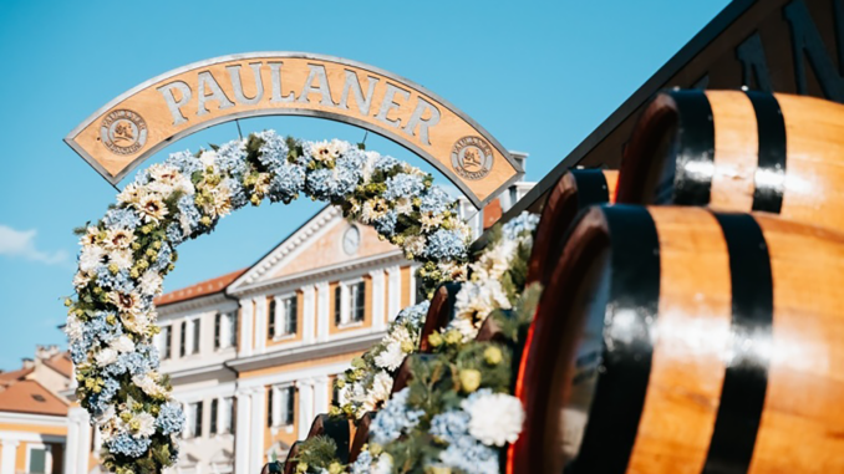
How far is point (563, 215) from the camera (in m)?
4.03
